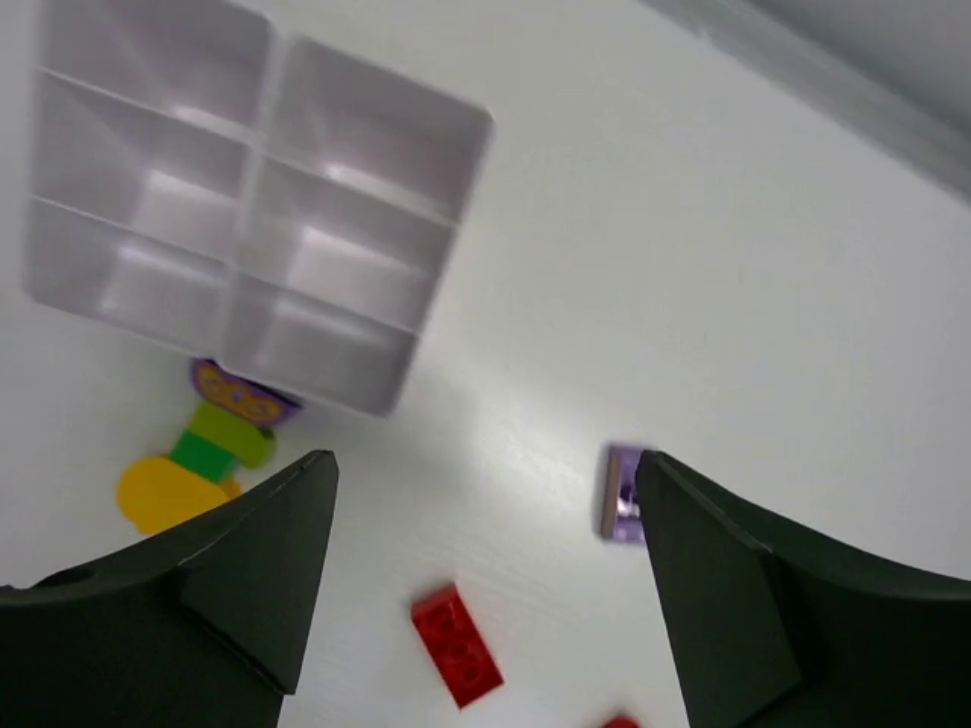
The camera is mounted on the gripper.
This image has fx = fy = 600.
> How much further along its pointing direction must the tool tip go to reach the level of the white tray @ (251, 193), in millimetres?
156 millimeters
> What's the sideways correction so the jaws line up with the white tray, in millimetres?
106 millimeters left
